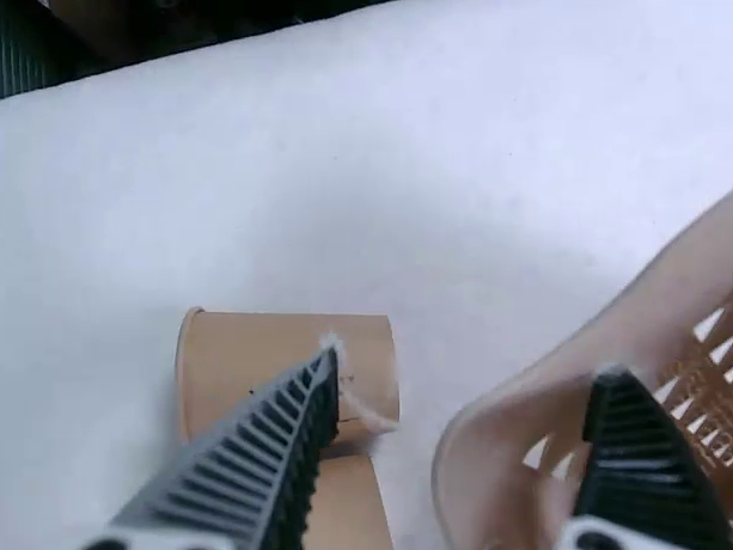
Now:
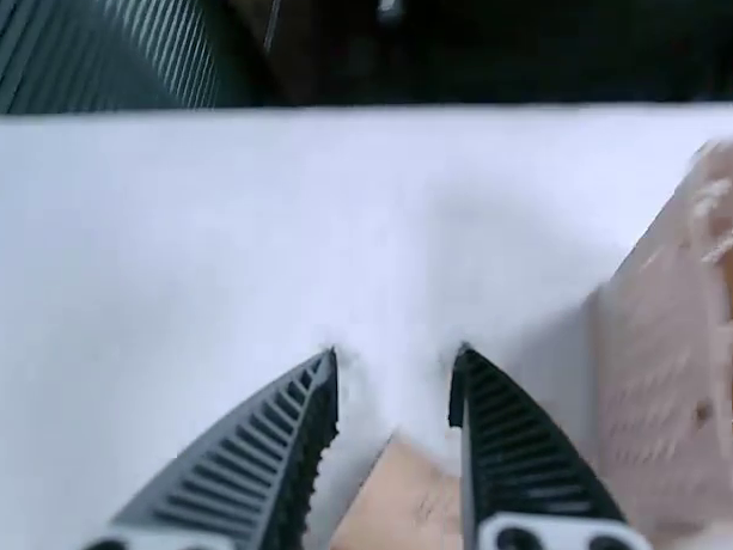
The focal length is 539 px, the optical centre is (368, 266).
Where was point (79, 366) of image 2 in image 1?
out of view
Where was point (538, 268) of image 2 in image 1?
[316, 251]
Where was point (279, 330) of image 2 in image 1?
[14, 423]
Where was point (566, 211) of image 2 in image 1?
[335, 169]
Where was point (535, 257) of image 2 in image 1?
[309, 238]
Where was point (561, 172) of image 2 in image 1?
[321, 121]
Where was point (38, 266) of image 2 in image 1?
out of view
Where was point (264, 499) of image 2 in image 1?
on the gripper
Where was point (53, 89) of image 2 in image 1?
out of view
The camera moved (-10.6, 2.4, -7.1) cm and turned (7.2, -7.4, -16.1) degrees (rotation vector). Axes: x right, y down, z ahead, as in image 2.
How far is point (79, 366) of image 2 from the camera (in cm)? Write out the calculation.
Match in image 1: out of view, so can't triangulate
Estimated depth ≈ 36.8 cm
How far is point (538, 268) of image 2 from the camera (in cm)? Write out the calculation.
Match in image 1: (316, 251)
Lens distortion: small
Corrected for the turn = (316, 251) rotated by (-7.2, 7.4, 16.1) degrees = (382, 314)
Parallax in x = 382 - 538 = -156 px
Pixels from centre = 382 - 368 = 14 px
Depth = (focal length · move right - pixels from centre · move ahead) / parallax = (539 · (-10.6) - 14 · (-7.1)) / (-156) = (-5713.4 - (-99.4)) / (-156) = -5614 / (-156) = 36.0 cm
